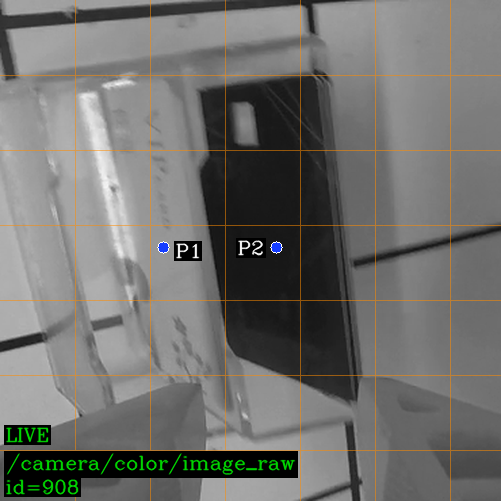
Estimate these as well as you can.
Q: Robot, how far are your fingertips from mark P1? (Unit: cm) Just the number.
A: 6.5
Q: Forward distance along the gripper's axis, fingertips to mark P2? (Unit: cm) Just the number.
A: 5.8
